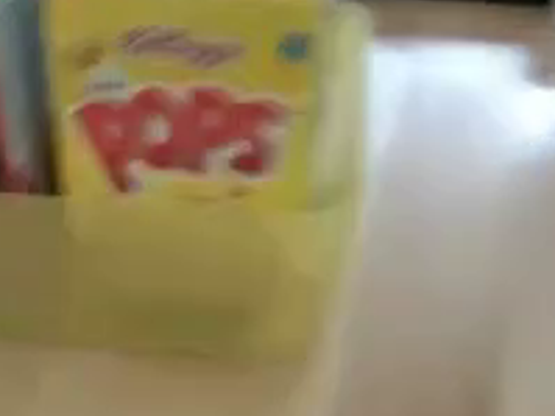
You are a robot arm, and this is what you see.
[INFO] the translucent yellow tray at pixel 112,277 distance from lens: 27.2 centimetres
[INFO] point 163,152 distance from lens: 26.0 centimetres
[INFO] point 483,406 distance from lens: 28.6 centimetres
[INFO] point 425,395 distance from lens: 28.8 centimetres
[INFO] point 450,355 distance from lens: 30.2 centimetres
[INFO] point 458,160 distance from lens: 38.6 centimetres
